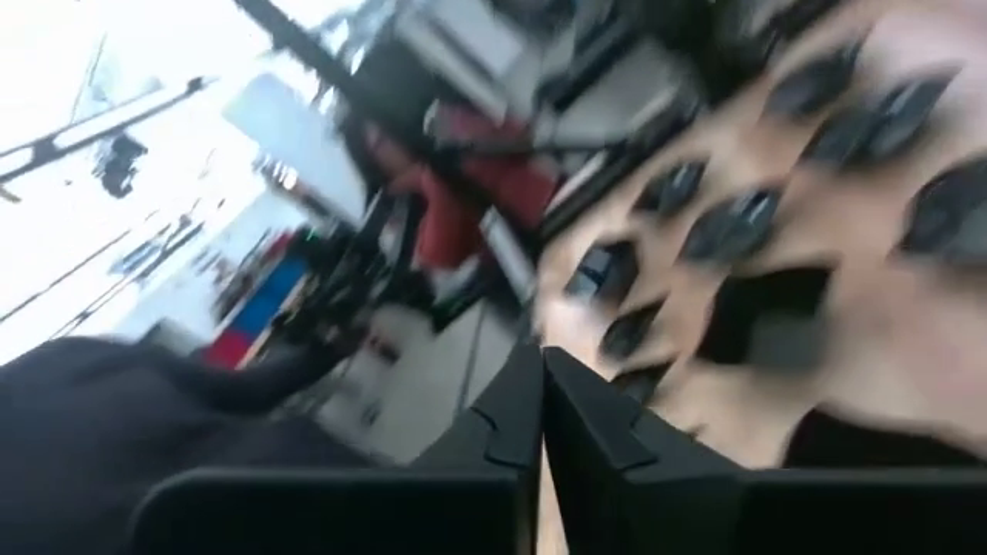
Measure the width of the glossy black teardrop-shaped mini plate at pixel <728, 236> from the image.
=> 7.9 cm.
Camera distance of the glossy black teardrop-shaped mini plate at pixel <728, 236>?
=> 41.4 cm.
